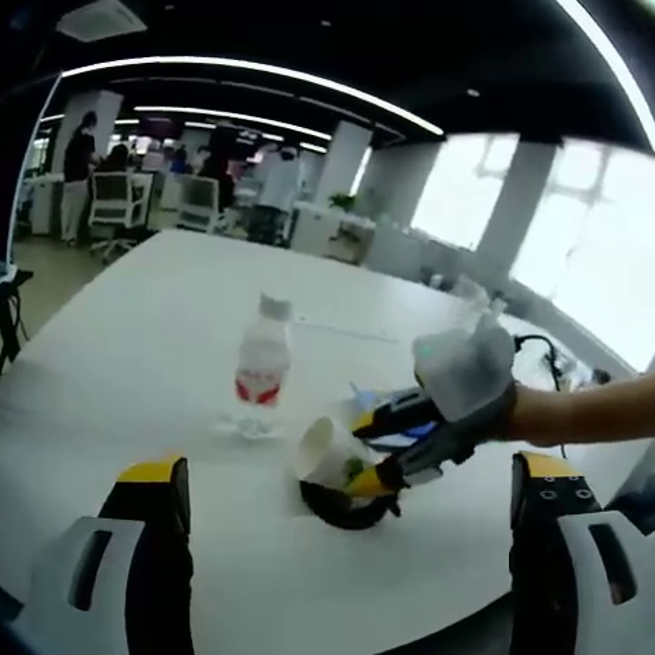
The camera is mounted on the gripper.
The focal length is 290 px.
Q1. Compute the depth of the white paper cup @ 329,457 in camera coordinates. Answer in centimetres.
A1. Roughly 24.8 cm.

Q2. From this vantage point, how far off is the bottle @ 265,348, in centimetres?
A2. Roughly 26.4 cm.

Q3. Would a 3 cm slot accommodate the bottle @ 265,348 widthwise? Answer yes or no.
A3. No.

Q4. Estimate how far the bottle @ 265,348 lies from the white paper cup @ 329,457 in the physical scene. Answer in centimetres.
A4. Roughly 11.7 cm.

